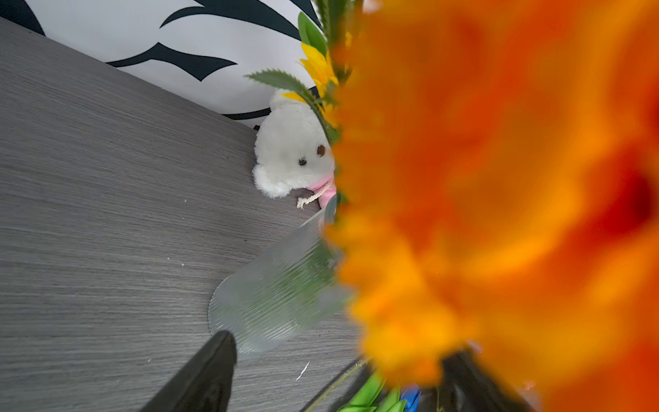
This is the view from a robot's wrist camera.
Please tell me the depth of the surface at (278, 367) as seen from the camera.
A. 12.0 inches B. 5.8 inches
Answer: A. 12.0 inches
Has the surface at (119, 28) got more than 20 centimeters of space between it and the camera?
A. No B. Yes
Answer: B. Yes
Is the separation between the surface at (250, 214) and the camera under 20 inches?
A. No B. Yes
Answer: B. Yes
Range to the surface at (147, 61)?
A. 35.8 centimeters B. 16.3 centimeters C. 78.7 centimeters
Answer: A. 35.8 centimeters
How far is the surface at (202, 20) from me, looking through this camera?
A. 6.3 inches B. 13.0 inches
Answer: B. 13.0 inches
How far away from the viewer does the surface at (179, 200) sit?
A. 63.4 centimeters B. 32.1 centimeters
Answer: B. 32.1 centimeters
